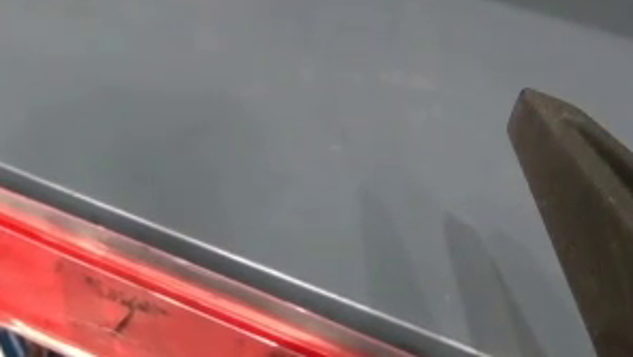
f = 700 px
(1) How far back from the lens is point <238, 114>? Tell me briefly.
Solution: Close to 0.194 metres.
(2) How far back from the lens is point <535, 349>? Tell me briefly.
Solution: Close to 0.170 metres.
(3) How far back from the lens is point <150, 58>? Tell me briefly.
Solution: Close to 0.202 metres.
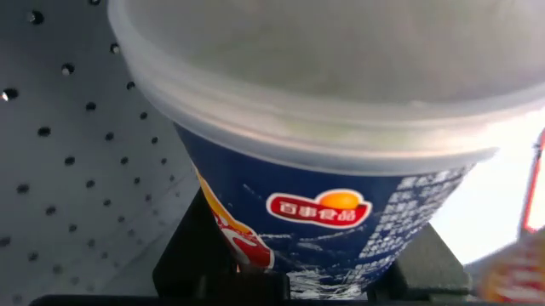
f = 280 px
(4) How far back from the lens is point <180, 151>? Tell me briefly.
Solution: Close to 0.229 metres.
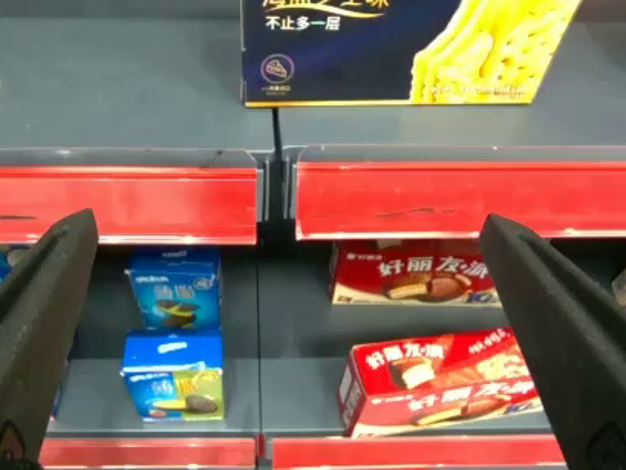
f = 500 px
(5) How far back from the lens is point <378, 43>? Tell me briefly.
Solution: Close to 0.253 metres.
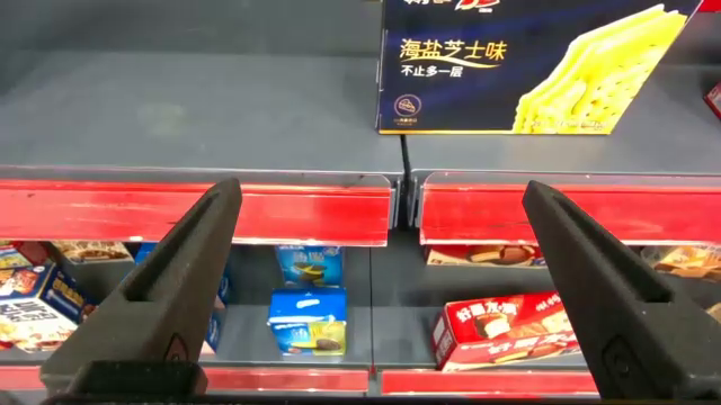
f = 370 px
(6) How far back from the lens is point <701, 214>? Tell me briefly.
Solution: Close to 0.229 metres.
